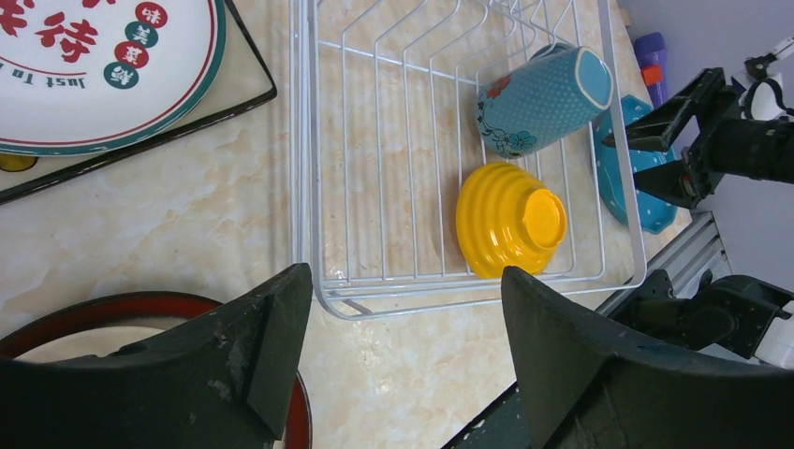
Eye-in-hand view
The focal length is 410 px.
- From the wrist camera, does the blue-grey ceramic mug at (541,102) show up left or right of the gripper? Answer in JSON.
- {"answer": "right"}
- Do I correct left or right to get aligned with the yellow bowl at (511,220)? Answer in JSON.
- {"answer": "right"}
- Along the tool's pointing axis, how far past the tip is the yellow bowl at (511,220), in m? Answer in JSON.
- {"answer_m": 0.148}
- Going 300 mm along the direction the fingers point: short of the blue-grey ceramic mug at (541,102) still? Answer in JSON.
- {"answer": false}
